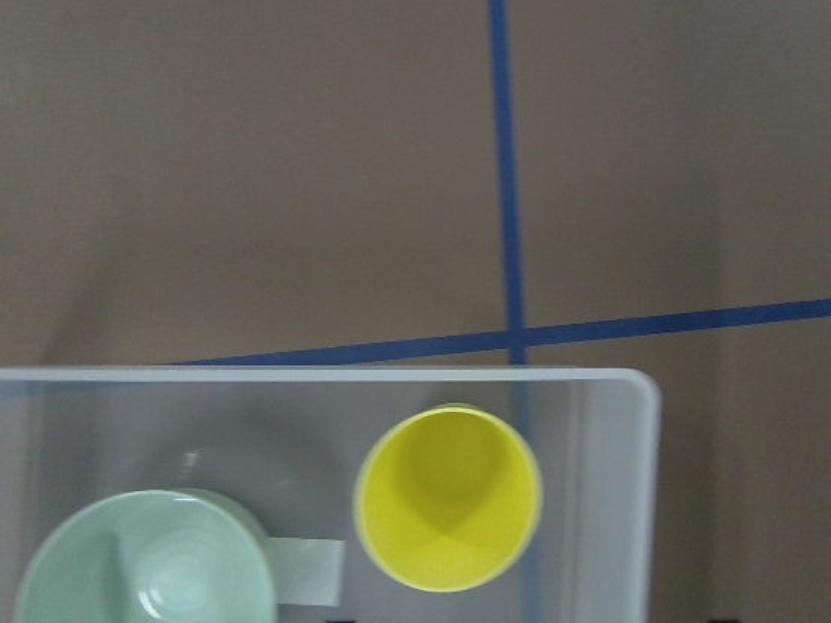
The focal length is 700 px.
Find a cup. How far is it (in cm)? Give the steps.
Position in the image: (446, 496)
Endpoints: (379, 567), (515, 431)
Apparent size = √((515 - 379)² + (567 - 431)²) = 192 px
Physical size ≈ 9.0 cm
Distance = focal length · physical size / apparent size = 700 · 9.0 / 192 = 32.8 cm
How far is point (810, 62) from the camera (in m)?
0.404
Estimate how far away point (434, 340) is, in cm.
38.4
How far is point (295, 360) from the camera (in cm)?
38.4
